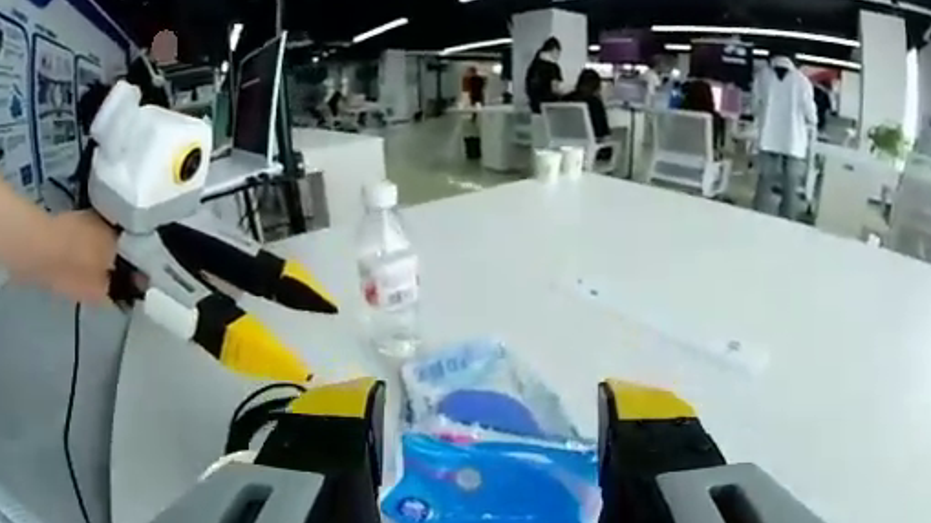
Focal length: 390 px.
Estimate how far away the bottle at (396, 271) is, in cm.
37.0
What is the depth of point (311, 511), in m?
0.047
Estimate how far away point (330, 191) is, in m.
2.021
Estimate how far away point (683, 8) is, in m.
4.494
